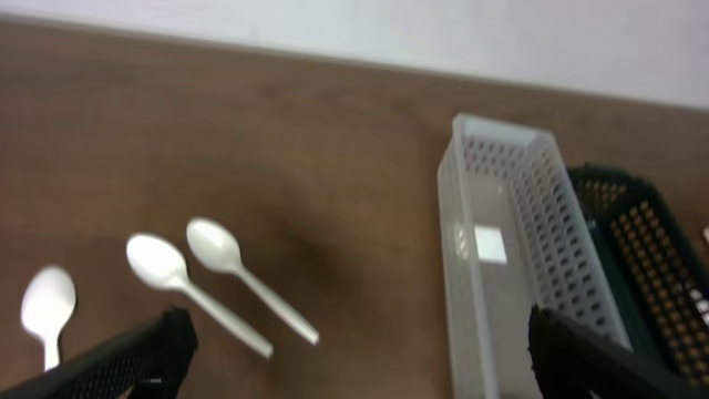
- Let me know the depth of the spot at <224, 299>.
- Estimated at 33.7 centimetres.
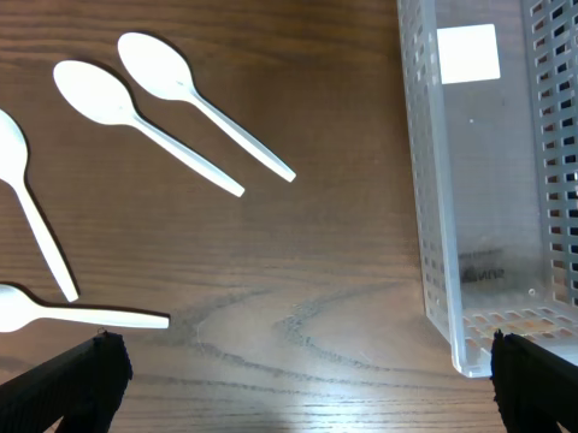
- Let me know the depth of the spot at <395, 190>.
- Estimated at 31.6 centimetres.
